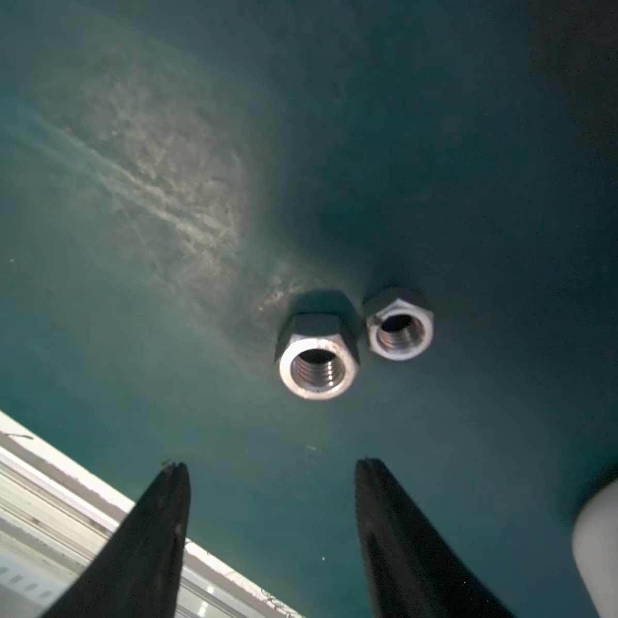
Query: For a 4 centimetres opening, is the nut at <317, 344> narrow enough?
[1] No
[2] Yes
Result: [2]
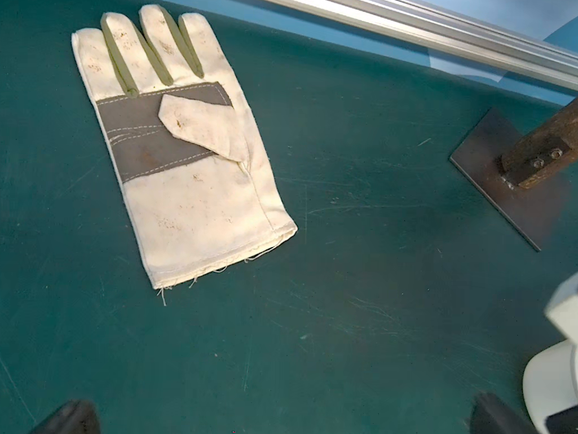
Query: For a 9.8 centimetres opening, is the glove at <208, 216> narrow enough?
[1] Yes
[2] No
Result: [2]
